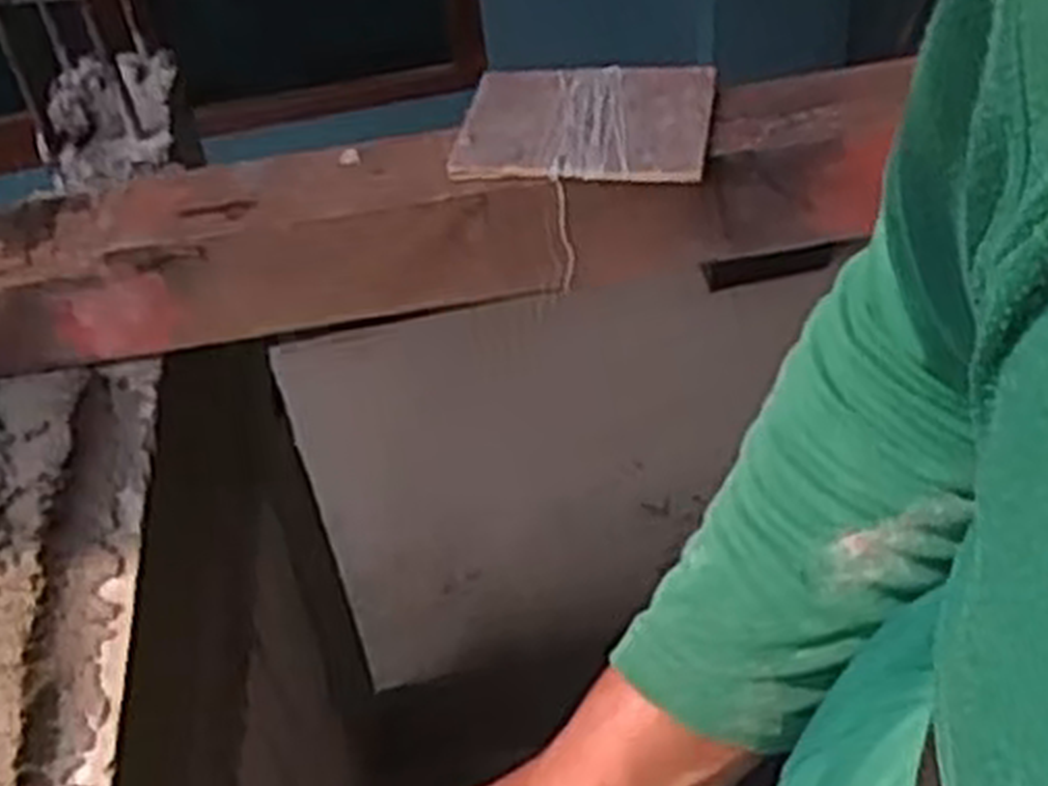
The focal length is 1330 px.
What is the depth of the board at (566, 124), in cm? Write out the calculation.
Edges: (459, 124), (710, 124)
True size ≈ 18.3 cm
Apparent size = 710 - 459 = 251 px
Distance from the camera = focal length × true size / apparent size = 1330 × 18.3 / 251 = 97.0 cm
